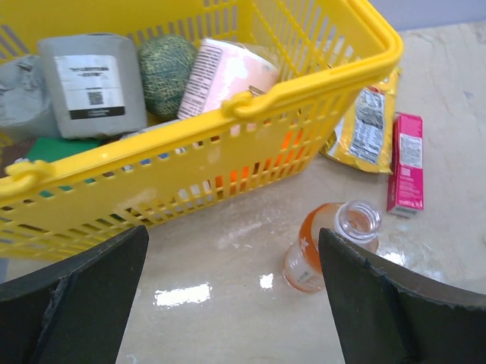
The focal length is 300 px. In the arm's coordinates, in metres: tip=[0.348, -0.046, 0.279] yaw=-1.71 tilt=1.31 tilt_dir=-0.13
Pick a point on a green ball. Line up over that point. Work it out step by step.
Green ball: pixel (168, 67)
Going straight down, the gripper lands at: (245, 295)
Error right in the picture ~ -0.100 m
Error up in the picture ~ 0.273 m
Picture right, in the arm's axes = (cos(yaw), sin(yaw)) = (cos(-1.71), sin(-1.71)) = (-0.139, -0.990)
Picture up, in the arm's axes = (-sin(yaw), cos(yaw)) = (0.990, -0.139)
Move = error right * picture right + error up * picture up = -0.100 * (-0.139, -0.990) + 0.273 * (0.990, -0.139) = (0.284, 0.061) m
Goal = tip + move = (0.348, -0.046) + (0.284, 0.061) = (0.632, 0.015) m
Distance to move = sqrt(0.284**2 + 0.061**2) = 0.290 m
Lined up before the move (within 0.02 m)? 0.290 >= 0.02, so no
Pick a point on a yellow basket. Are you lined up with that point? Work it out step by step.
Yellow basket: pixel (319, 75)
Going straight down, the gripper lands at: (245, 295)
Error right in the picture ~ 0.062 m
Error up in the picture ~ 0.128 m
Picture right, in the arm's axes = (cos(yaw), sin(yaw)) = (cos(-1.71), sin(-1.71)) = (-0.139, -0.990)
Picture up, in the arm's axes = (-sin(yaw), cos(yaw)) = (0.990, -0.139)
Move = error right * picture right + error up * picture up = 0.062 * (-0.139, -0.990) + 0.128 * (0.990, -0.139) = (0.118, -0.079) m
Goal = tip + move = (0.348, -0.046) + (0.118, -0.079) = (0.466, -0.125) m
Distance to move = sqrt(0.118**2 + (-0.079)**2) = 0.142 m
Lined up (within 0.02 m)? 0.142 >= 0.02, so no
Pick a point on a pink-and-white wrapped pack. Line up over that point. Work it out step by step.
Pink-and-white wrapped pack: pixel (228, 75)
Going straight down, the gripper lands at: (245, 295)
Error right in the picture ~ -0.016 m
Error up in the picture ~ 0.224 m
Picture right, in the arm's axes = (cos(yaw), sin(yaw)) = (cos(-1.71), sin(-1.71)) = (-0.139, -0.990)
Picture up, in the arm's axes = (-sin(yaw), cos(yaw)) = (0.990, -0.139)
Move = error right * picture right + error up * picture up = -0.016 * (-0.139, -0.990) + 0.224 * (0.990, -0.139) = (0.224, -0.015) m
Goal = tip + move = (0.348, -0.046) + (0.224, -0.015) = (0.572, -0.061) m
Distance to move = sqrt(0.224**2 + (-0.015)**2) = 0.225 m
Lined up before the move (within 0.02 m)? 0.225 >= 0.02, so no
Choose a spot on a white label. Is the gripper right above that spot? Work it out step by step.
White label: pixel (91, 83)
Going straight down, the gripper lands at: (245, 295)
Error right in the picture ~ -0.169 m
Error up in the picture ~ 0.206 m
Picture right, in the arm's axes = (cos(yaw), sin(yaw)) = (cos(-1.71), sin(-1.71)) = (-0.139, -0.990)
Picture up, in the arm's axes = (-sin(yaw), cos(yaw)) = (0.990, -0.139)
Move = error right * picture right + error up * picture up = -0.169 * (-0.139, -0.990) + 0.206 * (0.990, -0.139) = (0.227, 0.139) m
Goal = tip + move = (0.348, -0.046) + (0.227, 0.139) = (0.575, 0.093) m
Distance to move = sqrt(0.227**2 + 0.139**2) = 0.266 m
Lined up (within 0.02 m)? 0.266 >= 0.02, so no
